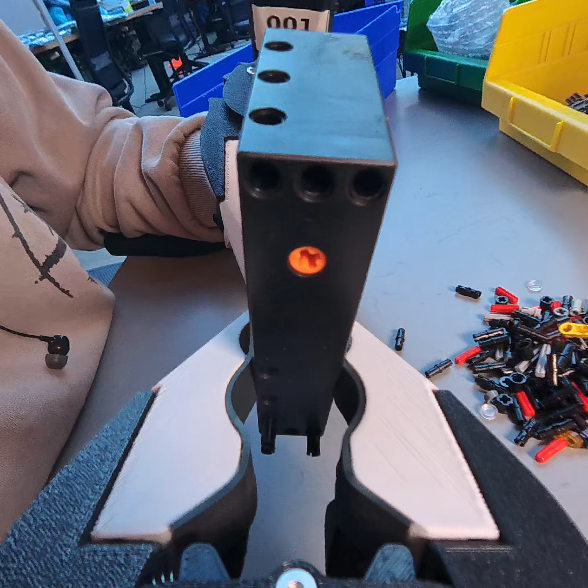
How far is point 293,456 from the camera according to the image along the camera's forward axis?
0.190 metres

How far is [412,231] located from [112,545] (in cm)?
31.7

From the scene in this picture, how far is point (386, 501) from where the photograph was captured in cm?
6.2

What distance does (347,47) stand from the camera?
0.094 meters

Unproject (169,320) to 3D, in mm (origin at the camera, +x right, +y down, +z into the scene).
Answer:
(-104, 26, 316)

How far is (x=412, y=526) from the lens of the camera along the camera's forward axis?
0.058 m

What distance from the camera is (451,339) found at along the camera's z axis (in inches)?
8.97

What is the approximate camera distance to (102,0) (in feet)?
13.635

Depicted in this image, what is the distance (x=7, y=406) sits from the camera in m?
0.204

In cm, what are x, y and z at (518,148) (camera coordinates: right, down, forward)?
(22.7, -14.0, 40.2)

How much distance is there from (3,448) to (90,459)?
172 mm

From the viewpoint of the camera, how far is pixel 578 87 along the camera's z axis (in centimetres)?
42.2

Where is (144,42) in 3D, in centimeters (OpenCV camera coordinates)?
(-152.8, -248.7, 431.7)

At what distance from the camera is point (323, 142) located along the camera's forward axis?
2.56 inches

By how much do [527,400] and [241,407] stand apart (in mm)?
158

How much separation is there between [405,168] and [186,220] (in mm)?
239

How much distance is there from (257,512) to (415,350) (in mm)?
131

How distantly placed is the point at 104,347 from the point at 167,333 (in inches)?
2.11
